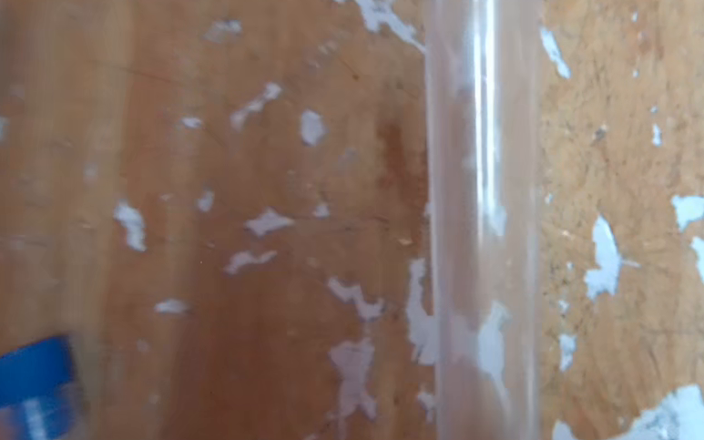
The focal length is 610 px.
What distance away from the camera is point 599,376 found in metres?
0.110

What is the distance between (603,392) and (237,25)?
10.4cm

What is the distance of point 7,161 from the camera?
6.68 inches

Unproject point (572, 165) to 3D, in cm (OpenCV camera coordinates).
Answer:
(4.2, -1.0, 11.0)

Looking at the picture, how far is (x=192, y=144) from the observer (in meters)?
0.146

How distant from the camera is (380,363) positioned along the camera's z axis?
0.428ft

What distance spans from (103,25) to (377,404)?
101 millimetres

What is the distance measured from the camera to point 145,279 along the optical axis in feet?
0.507

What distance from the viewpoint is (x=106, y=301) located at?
0.524 feet

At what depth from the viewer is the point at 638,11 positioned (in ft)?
0.335

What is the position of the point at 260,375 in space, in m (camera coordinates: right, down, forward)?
(-0.018, 0.031, 0.143)

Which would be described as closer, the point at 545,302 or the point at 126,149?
the point at 545,302

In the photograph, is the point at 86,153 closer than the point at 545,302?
No

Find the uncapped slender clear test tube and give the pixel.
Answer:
[483, 220]

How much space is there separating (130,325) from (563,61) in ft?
0.366

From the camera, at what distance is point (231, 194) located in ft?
0.469

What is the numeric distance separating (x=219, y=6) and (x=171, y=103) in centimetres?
2.3

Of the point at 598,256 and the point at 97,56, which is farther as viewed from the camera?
the point at 97,56
